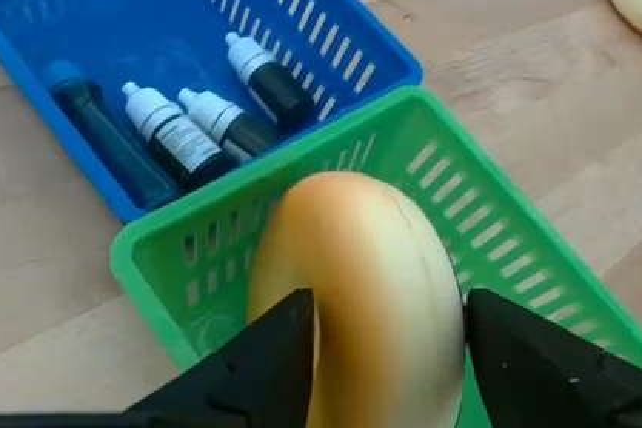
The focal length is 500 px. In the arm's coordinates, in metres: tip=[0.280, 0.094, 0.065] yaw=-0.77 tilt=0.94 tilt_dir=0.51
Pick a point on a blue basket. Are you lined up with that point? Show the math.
Blue basket: at (154, 30)
Spot straight below the gripper: (388, 306)
Gap right in the picture: about -0.071 m
Gap up in the picture: about 0.142 m
Picture right, in the arm's axes = (cos(yaw), sin(yaw)) = (cos(-0.77), sin(-0.77)) = (0.718, -0.696)
Picture up, in the arm's axes = (-sin(yaw), cos(yaw)) = (0.696, 0.718)
Move = gap right * picture right + gap up * picture up = -0.071 * (0.718, -0.696) + 0.142 * (0.696, 0.718) = (0.048, 0.151) m
Goal = tip + move = (0.280, 0.094) + (0.048, 0.151) = (0.328, 0.245) m
Length of the move = sqrt(0.048^2 + 0.151^2) = 0.158 m
Lined up (within 0.02 m)? 0.158 >= 0.02, so no
